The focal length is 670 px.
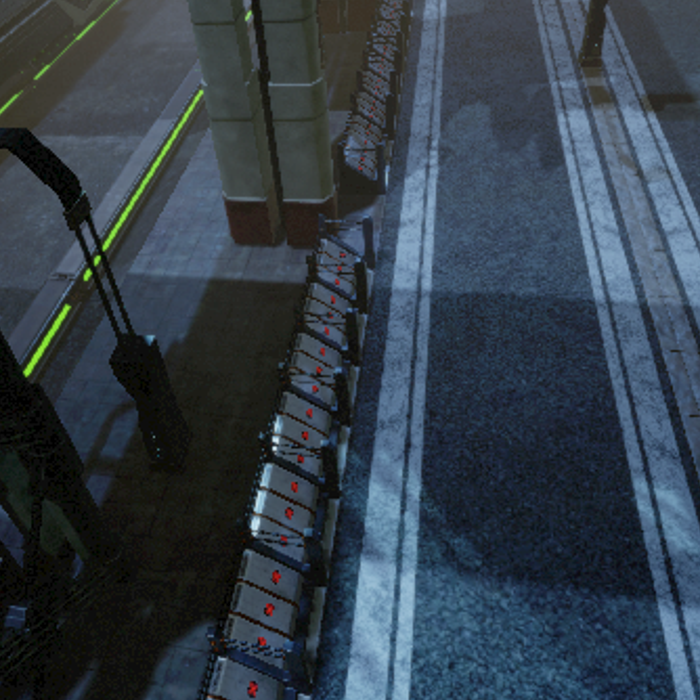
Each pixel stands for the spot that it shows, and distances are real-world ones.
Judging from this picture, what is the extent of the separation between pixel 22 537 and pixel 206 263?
6.30 m

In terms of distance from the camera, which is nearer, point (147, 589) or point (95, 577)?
point (95, 577)

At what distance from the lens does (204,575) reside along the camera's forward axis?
30.4 feet

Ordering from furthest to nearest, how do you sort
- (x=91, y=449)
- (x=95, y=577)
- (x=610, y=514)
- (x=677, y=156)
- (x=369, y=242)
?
(x=677, y=156) → (x=369, y=242) → (x=91, y=449) → (x=610, y=514) → (x=95, y=577)

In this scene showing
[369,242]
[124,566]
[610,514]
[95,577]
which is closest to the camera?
[95,577]

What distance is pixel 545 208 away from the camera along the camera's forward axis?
46.0ft

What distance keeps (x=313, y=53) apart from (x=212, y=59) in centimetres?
173

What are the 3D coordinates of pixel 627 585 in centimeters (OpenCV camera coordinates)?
(329, 274, 909)

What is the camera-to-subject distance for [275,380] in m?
11.3

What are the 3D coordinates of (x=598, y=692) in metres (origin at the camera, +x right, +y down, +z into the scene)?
(2.64, 3.63, 8.36)

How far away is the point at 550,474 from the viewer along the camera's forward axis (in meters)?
10.1

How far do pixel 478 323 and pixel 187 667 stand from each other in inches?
270

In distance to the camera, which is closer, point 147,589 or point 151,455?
point 147,589

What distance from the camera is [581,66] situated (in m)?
18.0

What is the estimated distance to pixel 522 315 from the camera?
476 inches

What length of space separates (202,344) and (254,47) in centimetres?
1291

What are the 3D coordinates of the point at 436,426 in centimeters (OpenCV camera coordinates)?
(126, 107, 1065)

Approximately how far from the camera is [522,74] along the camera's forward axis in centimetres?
1798

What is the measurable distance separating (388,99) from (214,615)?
37.6 feet

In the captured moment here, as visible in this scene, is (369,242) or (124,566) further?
(369,242)

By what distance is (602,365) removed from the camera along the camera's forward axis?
1130 cm

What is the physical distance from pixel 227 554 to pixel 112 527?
175cm

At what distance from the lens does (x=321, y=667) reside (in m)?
8.55
